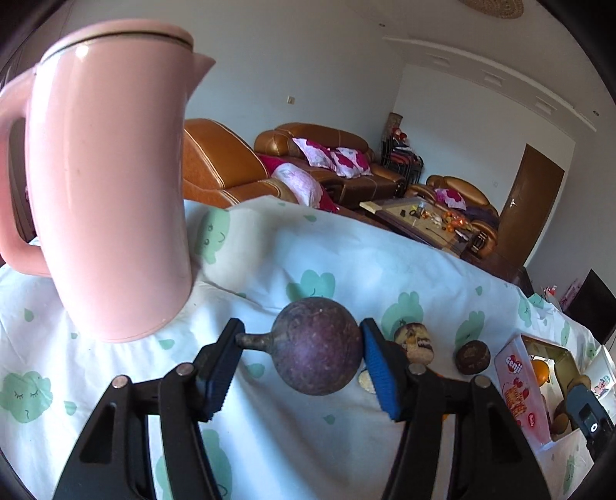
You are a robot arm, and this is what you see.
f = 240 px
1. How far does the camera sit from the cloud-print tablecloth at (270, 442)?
11.0 centimetres
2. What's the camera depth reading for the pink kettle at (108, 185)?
9.3 centimetres
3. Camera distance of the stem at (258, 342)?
10.1 centimetres
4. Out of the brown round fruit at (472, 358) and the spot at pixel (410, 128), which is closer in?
The brown round fruit at (472, 358)
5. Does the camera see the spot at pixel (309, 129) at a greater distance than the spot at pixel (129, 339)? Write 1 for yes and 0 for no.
1
